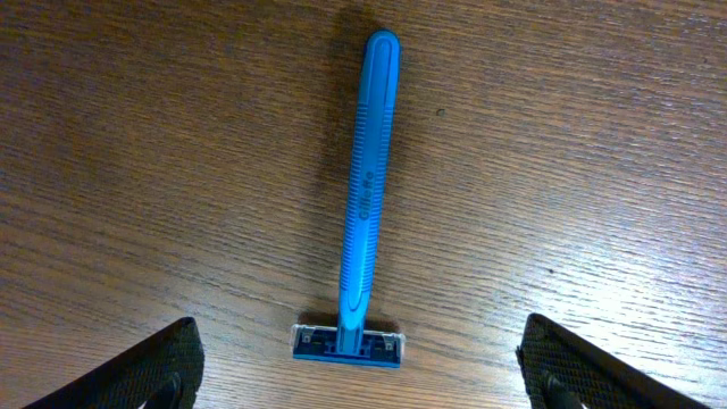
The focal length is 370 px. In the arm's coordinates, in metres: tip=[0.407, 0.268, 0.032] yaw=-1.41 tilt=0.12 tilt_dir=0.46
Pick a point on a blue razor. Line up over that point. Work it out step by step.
Blue razor: at (347, 344)
Where the gripper would land: (363, 287)
Offset right in the picture ≈ -0.005 m
Offset up in the picture ≈ -0.026 m
Picture right, in the arm's axes = (cos(yaw), sin(yaw)) = (cos(-1.41), sin(-1.41)) = (0.160, -0.987)
Picture up, in the arm's axes = (-sin(yaw), cos(yaw)) = (0.987, 0.160)
Move = offset right · picture right + offset up · picture up = -0.005 · (0.160, -0.987) + (-0.026) · (0.987, 0.160) = (-0.026, 0.001) m
New position = tip + move = (0.407, 0.268) + (-0.026, 0.001) = (0.381, 0.269) m
Length of the move = √((-0.026)² + 0.001²) = 0.026 m
Already lined up (within 0.02 m)? 0.026 ≥ 0.02, so no
